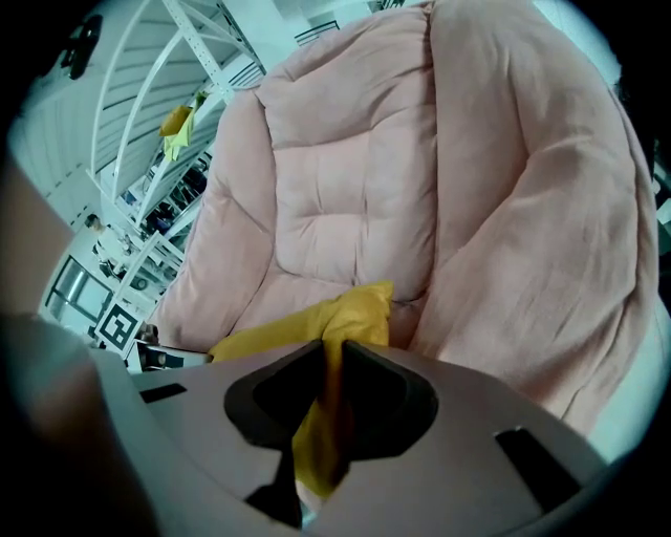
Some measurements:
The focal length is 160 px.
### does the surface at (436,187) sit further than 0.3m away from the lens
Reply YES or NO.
NO

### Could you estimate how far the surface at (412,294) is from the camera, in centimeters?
approximately 22.9cm

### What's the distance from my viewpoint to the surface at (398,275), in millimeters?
approximately 229mm

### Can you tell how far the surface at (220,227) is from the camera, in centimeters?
approximately 30.5cm

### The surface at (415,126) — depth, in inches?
approximately 6.1in

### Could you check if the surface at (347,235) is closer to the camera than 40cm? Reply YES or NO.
YES

